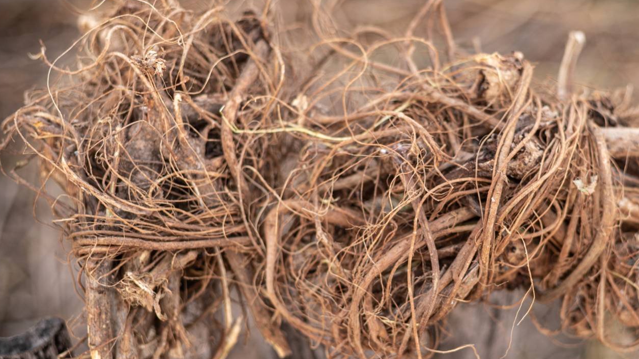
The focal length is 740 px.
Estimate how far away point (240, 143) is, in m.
0.287
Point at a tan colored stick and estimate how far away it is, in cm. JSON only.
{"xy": [100, 335], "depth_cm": 26.7}
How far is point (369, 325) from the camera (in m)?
0.273
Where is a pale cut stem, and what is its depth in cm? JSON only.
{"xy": [570, 63], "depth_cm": 32.8}
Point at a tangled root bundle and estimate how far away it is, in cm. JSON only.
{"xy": [348, 184], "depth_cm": 28.8}
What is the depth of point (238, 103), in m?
0.283
